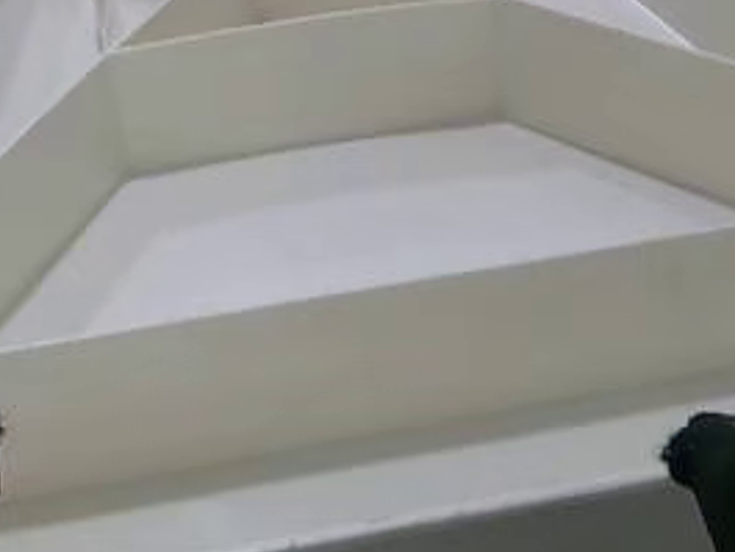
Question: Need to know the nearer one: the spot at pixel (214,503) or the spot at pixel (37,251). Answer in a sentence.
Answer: Out of the spot at pixel (214,503) and the spot at pixel (37,251), closest to the camera is the spot at pixel (214,503).

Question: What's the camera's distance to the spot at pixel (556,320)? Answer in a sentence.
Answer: Relative to the camera, the spot at pixel (556,320) sits at a depth of 8 in.

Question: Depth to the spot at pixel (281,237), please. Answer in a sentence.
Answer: Looking through the camera, the spot at pixel (281,237) is about 10 in away.

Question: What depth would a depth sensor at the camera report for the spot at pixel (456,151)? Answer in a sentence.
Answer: The camera is separated from the spot at pixel (456,151) by 11 in.

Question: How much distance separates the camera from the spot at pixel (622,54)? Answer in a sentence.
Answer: The spot at pixel (622,54) has a depth from the camera of 11 in.

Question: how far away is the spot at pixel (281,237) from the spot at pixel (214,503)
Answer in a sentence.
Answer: The 3D distance between the spot at pixel (214,503) and the spot at pixel (281,237) comes to 4 in.

